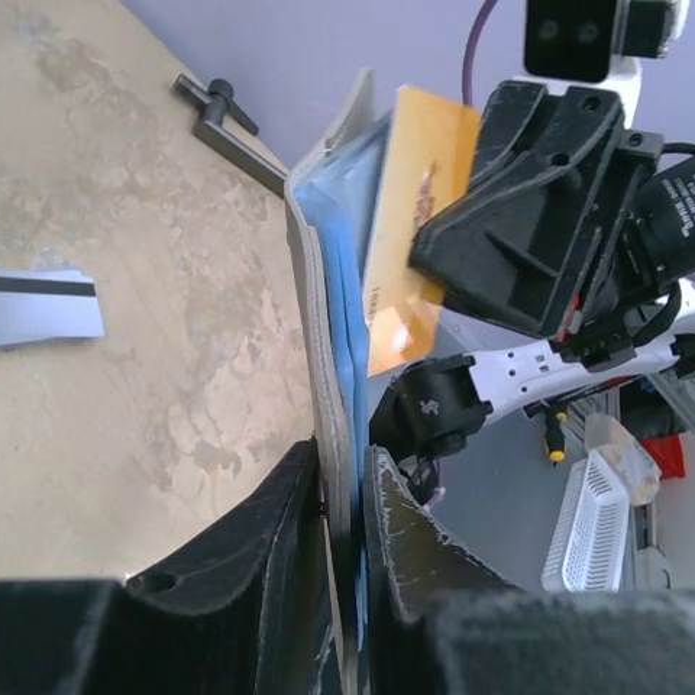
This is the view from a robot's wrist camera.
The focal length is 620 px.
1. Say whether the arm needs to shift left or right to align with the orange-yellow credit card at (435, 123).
Right, judging by the image.
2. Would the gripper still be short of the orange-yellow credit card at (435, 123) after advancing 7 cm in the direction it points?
Yes.
